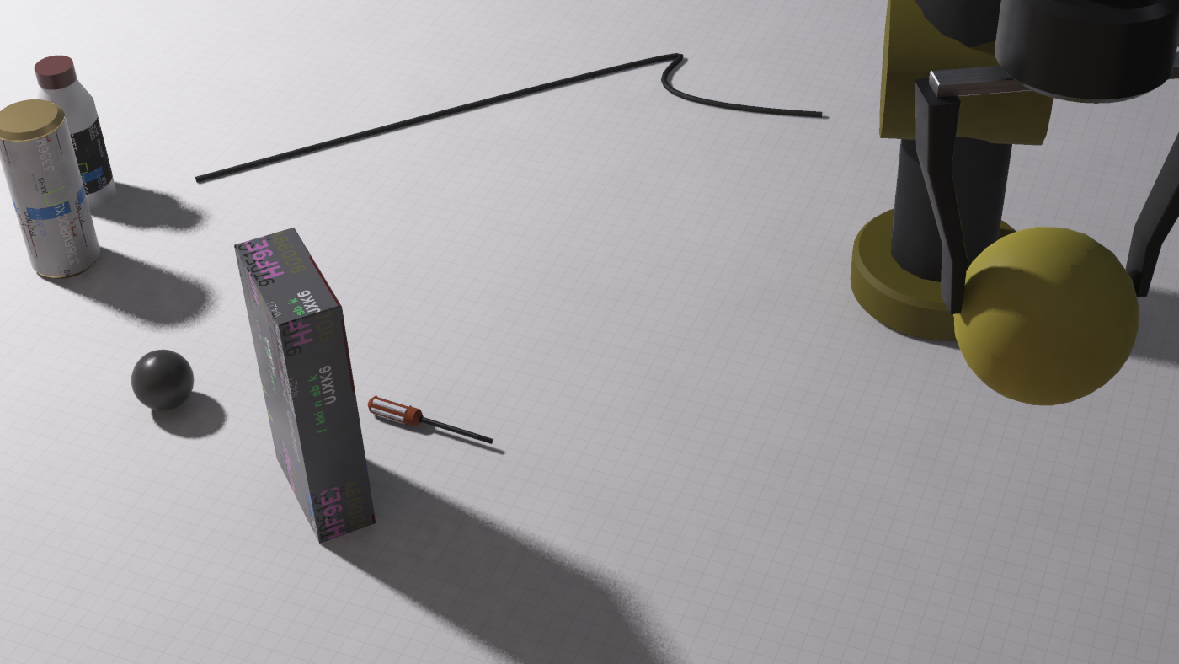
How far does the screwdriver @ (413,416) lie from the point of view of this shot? 1.20 meters
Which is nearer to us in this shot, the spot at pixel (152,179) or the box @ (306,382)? the box @ (306,382)
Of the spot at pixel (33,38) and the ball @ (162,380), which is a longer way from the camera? the spot at pixel (33,38)
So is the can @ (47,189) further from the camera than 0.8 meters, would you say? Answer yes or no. yes
